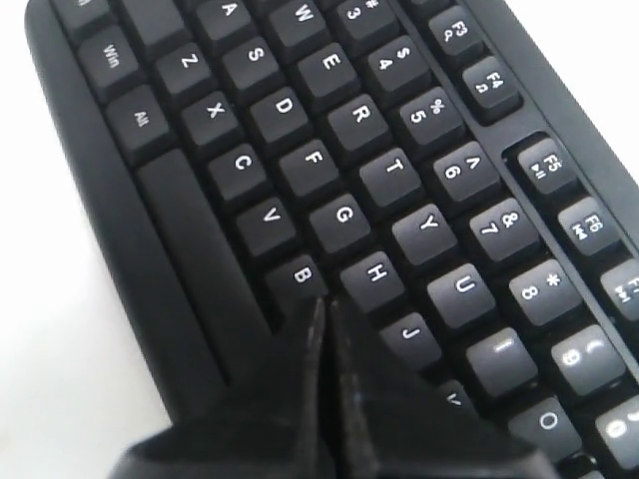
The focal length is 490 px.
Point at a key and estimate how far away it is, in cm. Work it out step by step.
Pixel: (143, 132)
Endpoints: (124, 96), (155, 157)
Apparent span = √((155 − 124)² + (157 − 96)²) = 68 px
Physical span ≈ 2.2 cm
Depth = focal length × physical span / apparent span = 490 × 2.2 / 68 = 15.9 cm
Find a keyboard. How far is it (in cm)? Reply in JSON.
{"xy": [272, 154], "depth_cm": 14.7}
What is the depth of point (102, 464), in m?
0.151
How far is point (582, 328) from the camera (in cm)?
12.7
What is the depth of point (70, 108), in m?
0.161
